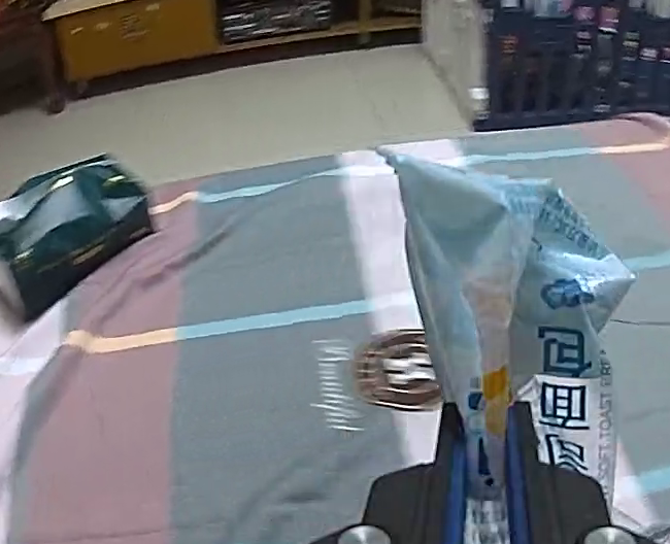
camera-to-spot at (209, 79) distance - 233.1 cm
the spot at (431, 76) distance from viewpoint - 216.5 cm
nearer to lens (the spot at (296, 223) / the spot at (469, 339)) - the spot at (469, 339)
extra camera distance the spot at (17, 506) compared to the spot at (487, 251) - 26.4 cm
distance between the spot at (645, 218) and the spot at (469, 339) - 52.2 cm
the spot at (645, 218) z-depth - 54.9 cm
